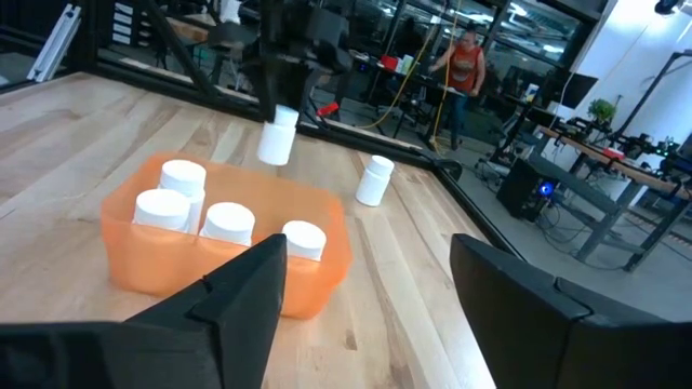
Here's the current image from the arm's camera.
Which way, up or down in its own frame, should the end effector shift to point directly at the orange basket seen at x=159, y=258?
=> Go down.
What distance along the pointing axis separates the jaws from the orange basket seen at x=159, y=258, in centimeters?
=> Approx. 11.6 centimeters.
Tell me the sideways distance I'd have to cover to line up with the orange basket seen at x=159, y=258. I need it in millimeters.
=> Close to 138 millimeters left.
